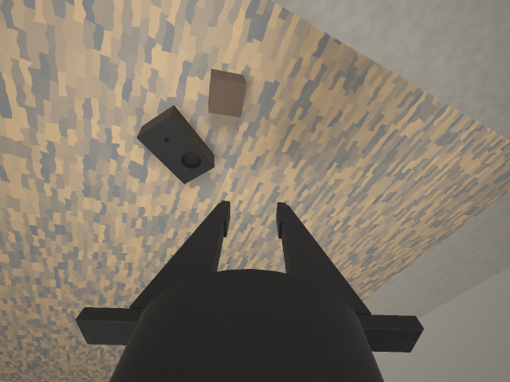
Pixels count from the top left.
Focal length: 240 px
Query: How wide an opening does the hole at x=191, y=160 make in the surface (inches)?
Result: 1 inch
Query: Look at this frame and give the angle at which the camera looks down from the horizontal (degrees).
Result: 49°
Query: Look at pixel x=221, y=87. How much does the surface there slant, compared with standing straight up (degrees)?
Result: 90°
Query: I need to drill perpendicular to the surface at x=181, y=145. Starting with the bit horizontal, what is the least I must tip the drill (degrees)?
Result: 90°
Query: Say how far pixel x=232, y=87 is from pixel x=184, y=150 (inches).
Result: 4 inches
